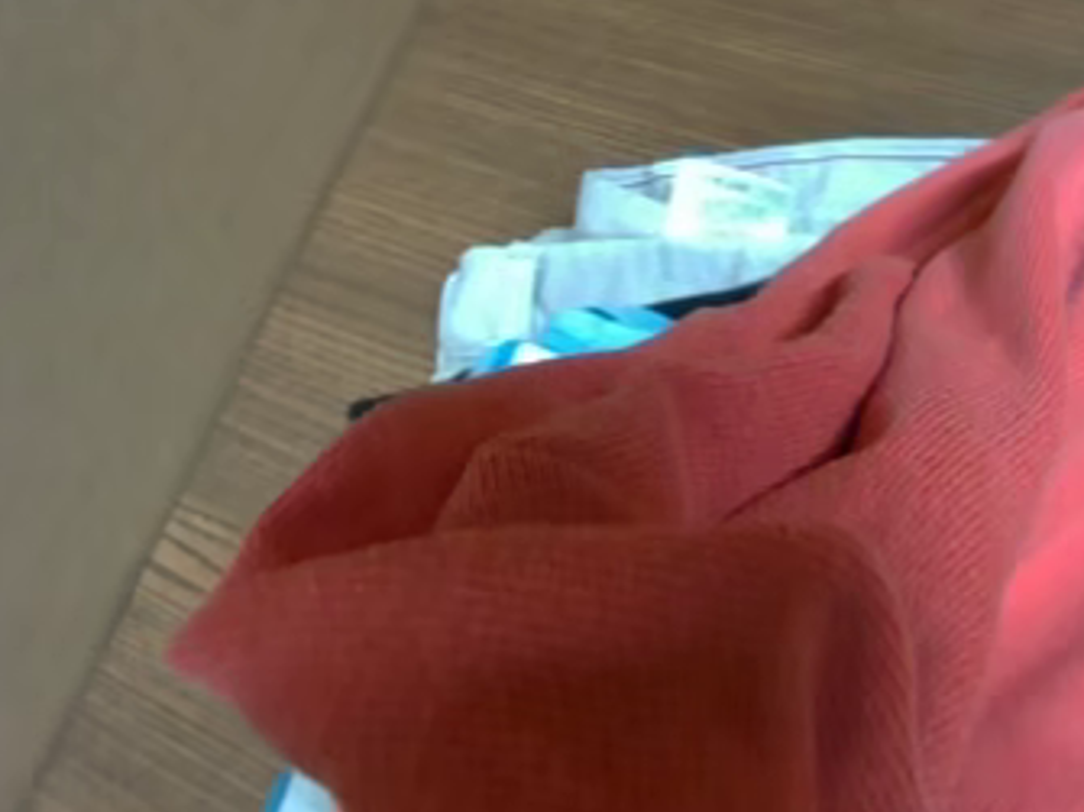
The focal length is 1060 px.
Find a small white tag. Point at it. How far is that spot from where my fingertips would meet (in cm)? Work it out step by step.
Where the fingertips would meet: pixel (646, 721), depth ≈ 9.5 cm
Small white tag: pixel (729, 205), depth ≈ 33.2 cm
Forward = object depth - fingertip depth = 33.2 - 9.5 = 23.7 cm
Right of the fingertips ≈ 2.4 cm
Down from the fingertips ≈ -7.9 cm
Total distance = sqrt(forward^2 + right^2 + down^2) = sqrt(23.7^2 + 2.4^2 + (-7.9)^2) = 25.1 cm
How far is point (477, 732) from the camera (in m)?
0.073
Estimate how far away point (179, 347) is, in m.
0.408
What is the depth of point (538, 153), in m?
0.442
